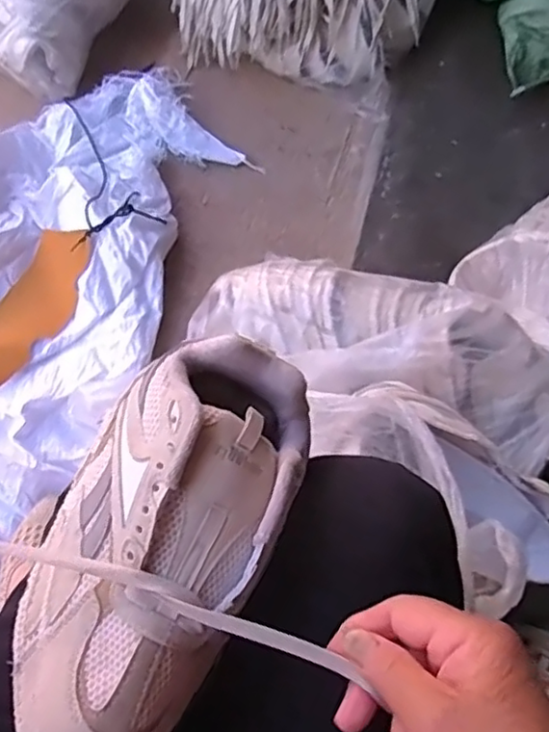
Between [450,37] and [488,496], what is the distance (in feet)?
2.819

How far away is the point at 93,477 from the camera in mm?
354

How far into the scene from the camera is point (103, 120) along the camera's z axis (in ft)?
3.343

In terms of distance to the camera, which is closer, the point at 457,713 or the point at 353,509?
the point at 457,713

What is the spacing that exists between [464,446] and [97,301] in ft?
1.638

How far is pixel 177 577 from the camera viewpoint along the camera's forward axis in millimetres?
310

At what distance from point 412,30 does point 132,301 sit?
685mm

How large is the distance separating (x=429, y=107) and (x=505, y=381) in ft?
1.974

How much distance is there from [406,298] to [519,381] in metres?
0.154

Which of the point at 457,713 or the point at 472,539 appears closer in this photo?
the point at 457,713

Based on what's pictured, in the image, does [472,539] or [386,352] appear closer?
[472,539]

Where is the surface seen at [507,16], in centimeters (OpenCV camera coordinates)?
(35.9, -54.1, 109.4)

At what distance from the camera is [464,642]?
27.0 cm

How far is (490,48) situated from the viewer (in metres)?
1.172

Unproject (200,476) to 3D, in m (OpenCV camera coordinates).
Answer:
(-0.039, 0.058, 0.318)

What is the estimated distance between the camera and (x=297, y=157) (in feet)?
3.507

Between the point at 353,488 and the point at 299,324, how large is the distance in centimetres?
37.2

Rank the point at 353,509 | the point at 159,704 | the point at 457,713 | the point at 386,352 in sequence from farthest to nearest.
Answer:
the point at 386,352
the point at 353,509
the point at 159,704
the point at 457,713

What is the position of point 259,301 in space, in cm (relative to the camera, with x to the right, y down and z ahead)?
(-2.2, -7.2, 78.5)

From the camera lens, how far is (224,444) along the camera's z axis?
324mm

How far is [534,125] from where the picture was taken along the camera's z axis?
1125 mm

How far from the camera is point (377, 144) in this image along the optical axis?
3.538ft

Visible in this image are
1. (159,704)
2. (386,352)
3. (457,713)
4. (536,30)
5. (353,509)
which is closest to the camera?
(457,713)
